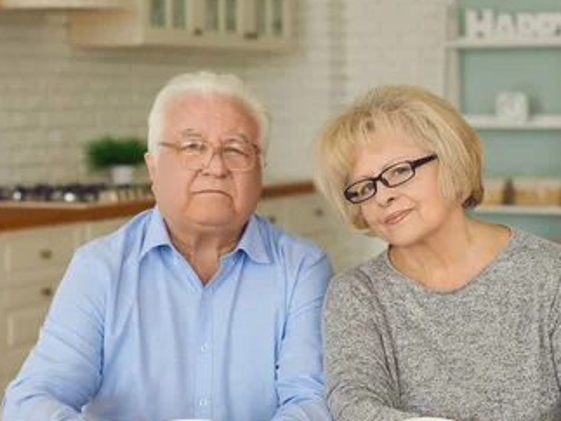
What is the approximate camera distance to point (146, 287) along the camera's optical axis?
98.1 inches

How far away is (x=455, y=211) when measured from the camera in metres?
2.42

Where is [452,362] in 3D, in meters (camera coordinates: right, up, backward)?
(0.28, -0.25, -2.35)

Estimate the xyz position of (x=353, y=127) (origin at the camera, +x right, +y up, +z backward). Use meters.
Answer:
(0.12, 0.14, -2.40)

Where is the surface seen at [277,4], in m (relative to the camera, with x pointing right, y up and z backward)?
(-0.02, 1.09, -7.63)

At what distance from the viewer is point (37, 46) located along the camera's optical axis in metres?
6.43

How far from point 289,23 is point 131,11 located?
1.39 m

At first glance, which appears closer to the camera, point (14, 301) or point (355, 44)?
point (14, 301)

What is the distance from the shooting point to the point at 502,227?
2.50 m

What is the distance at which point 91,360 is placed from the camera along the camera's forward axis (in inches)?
95.7

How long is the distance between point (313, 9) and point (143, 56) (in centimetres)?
113

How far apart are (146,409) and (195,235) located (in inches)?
12.4

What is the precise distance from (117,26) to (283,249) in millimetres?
4148

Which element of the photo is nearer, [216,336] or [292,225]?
[216,336]

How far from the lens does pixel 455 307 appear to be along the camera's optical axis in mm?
2372

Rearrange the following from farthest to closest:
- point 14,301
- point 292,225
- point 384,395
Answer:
point 292,225
point 14,301
point 384,395

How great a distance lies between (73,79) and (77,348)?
443 cm

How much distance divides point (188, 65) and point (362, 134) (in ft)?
17.6

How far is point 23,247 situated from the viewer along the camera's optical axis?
5.19 meters

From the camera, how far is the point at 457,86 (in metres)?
7.50

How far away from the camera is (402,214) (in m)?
2.39

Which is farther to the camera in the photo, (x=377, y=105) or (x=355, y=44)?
(x=355, y=44)

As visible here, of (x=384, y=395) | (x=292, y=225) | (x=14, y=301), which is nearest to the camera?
(x=384, y=395)
